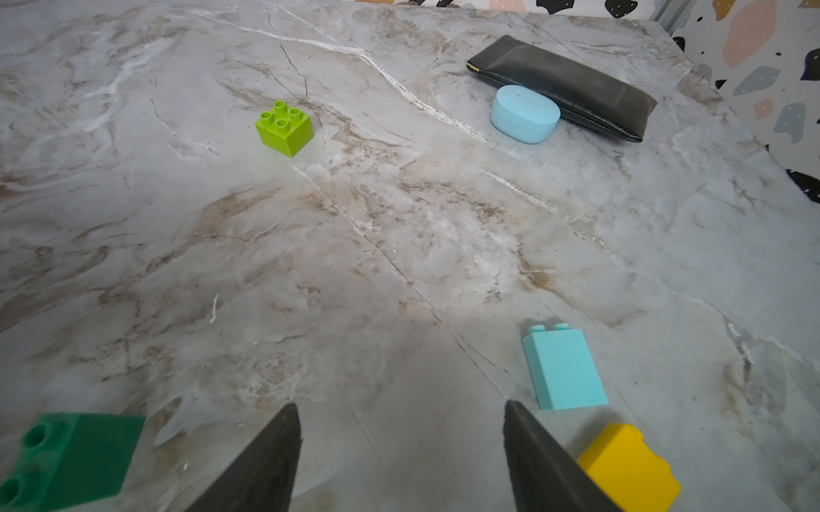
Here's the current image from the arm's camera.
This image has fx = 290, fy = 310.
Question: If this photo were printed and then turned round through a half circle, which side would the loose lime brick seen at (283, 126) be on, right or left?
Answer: right

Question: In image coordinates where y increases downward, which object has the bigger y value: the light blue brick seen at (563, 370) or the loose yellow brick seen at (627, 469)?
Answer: the loose yellow brick

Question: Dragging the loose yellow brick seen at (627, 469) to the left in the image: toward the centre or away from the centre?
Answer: toward the centre

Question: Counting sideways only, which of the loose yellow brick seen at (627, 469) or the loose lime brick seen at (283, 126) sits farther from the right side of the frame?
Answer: the loose lime brick

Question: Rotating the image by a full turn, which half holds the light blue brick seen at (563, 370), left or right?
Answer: right

